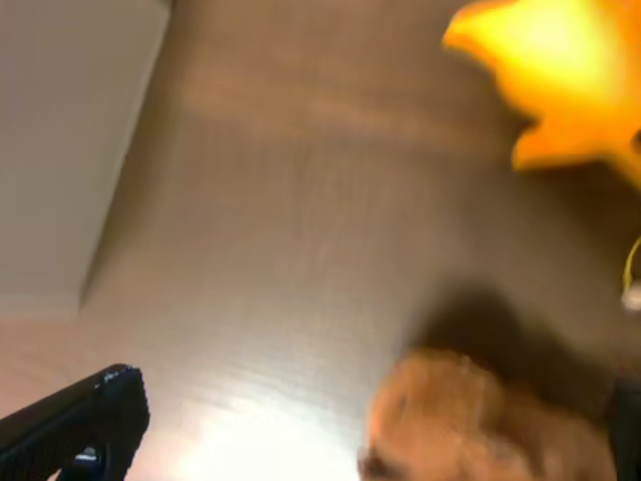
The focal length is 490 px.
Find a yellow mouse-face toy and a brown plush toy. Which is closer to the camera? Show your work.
Yellow mouse-face toy: at (584, 41), depth ≈ 19.6 cm
Brown plush toy: at (471, 442), depth ≈ 17.3 cm
Comparison: 17.3 < 19.6
Closer to the camera: brown plush toy
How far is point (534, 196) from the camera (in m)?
0.250
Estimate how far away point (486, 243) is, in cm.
25.1
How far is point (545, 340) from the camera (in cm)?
24.1
